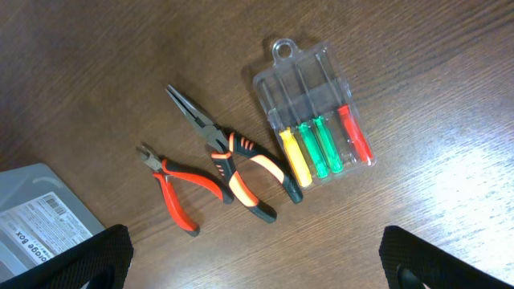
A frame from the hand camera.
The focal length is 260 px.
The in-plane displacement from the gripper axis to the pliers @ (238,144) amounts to 16 millimeters left and 32 millimeters down.
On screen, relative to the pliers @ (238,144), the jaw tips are lower.
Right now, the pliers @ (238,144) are 155 millimeters from the gripper tips.
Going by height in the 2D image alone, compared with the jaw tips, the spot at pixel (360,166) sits higher.
